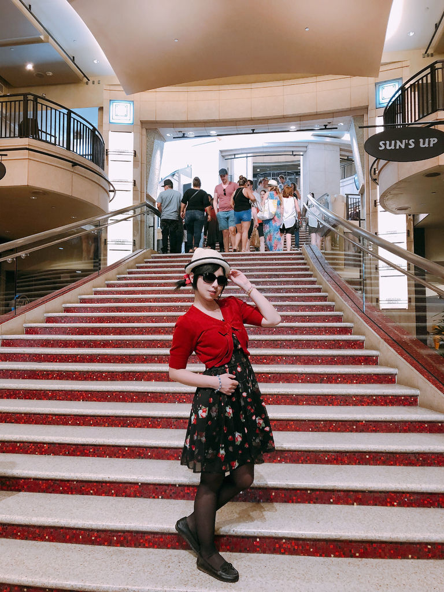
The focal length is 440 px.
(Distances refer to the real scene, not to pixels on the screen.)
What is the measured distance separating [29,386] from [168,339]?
1254 millimetres

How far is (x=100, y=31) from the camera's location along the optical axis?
25.3 feet

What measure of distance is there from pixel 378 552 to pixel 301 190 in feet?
66.6

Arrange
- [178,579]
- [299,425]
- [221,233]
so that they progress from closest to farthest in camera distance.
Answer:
[178,579] < [299,425] < [221,233]

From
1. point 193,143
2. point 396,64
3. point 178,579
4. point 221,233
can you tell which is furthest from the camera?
point 193,143

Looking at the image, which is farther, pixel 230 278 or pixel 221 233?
pixel 221 233

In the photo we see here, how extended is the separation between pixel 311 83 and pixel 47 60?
666cm

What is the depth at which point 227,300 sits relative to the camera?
210 cm

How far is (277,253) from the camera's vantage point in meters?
7.00

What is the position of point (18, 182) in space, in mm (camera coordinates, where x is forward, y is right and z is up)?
(7355, -3390, 1885)

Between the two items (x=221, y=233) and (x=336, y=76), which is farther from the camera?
(x=336, y=76)

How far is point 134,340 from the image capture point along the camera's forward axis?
13.7ft

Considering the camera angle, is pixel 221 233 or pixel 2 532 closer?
pixel 2 532

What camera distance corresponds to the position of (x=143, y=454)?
2730mm

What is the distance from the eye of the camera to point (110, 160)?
37.6ft

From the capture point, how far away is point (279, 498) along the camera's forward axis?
241cm

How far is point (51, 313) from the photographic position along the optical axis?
4.95 metres

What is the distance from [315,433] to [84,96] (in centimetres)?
1184

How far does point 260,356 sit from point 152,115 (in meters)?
9.58

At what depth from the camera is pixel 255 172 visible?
27375 mm

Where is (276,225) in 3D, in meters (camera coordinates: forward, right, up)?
(7.99, 0.98, 1.28)

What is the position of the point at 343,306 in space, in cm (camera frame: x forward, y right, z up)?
(463, 127, -11)

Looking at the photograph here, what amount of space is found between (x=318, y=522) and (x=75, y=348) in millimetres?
2853
